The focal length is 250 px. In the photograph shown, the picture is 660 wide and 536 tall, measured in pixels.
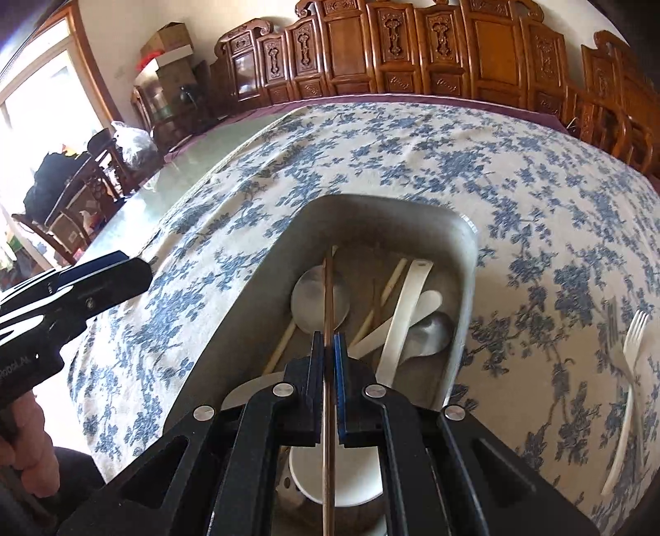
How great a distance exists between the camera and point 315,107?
1.764ft

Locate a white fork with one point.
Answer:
(630, 400)

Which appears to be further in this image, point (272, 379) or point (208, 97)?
point (208, 97)

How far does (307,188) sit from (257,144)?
25.8 centimetres

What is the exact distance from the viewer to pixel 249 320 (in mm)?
153

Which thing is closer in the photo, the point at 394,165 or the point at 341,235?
the point at 341,235

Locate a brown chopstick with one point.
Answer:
[329,285]

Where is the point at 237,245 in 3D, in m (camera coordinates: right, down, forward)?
(-0.099, -0.035, 0.261)

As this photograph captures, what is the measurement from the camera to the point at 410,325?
0.147 metres

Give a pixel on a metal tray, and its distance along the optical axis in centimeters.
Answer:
[268,264], 16.0 centimeters

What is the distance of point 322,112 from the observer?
0.500m

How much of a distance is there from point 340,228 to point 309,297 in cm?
6.4

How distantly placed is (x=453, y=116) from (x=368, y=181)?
0.294m

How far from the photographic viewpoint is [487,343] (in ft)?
0.466

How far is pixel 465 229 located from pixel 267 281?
0.131m

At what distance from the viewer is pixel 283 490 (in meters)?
0.110

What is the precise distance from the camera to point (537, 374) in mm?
117

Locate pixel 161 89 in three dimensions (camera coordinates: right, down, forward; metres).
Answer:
(-1.136, -1.287, 1.080)

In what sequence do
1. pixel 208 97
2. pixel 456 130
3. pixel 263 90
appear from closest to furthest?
pixel 456 130, pixel 263 90, pixel 208 97

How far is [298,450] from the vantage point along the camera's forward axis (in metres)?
0.113
